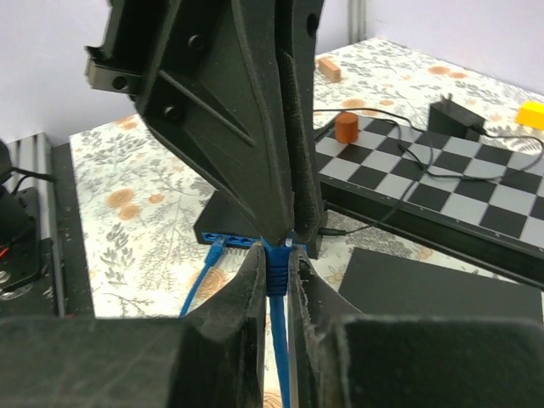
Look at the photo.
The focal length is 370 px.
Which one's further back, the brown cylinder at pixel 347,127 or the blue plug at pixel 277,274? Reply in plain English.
It's the brown cylinder.
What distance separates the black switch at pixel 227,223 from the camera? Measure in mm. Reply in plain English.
The black switch at pixel 227,223 sits about 409mm away.
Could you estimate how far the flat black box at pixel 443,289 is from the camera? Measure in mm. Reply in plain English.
It's roughly 309mm from the lens.
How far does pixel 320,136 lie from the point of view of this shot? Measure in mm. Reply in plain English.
It's 493mm away.
